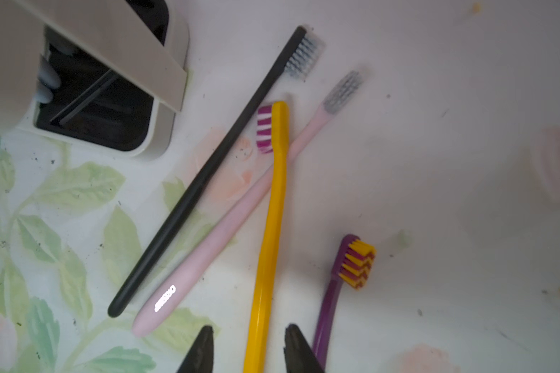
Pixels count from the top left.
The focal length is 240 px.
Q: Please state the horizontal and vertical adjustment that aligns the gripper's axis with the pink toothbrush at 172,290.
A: 1.9 in to the left, 1.0 in down.
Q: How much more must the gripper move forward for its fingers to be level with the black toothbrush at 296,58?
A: 3.5 in.
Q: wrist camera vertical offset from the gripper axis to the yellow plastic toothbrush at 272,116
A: 2.6 in up.
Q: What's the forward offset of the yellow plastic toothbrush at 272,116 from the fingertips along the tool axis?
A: 2.8 in.
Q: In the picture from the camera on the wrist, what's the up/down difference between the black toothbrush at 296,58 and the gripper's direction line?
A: 3.7 in up.
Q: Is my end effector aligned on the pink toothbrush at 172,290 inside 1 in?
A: No.
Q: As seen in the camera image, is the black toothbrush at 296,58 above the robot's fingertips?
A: Yes.
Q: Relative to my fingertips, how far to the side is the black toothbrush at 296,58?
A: 1.0 in to the right.
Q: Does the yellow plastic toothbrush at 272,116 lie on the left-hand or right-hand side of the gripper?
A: Right.
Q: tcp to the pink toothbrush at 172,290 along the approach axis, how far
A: 1.8 in.
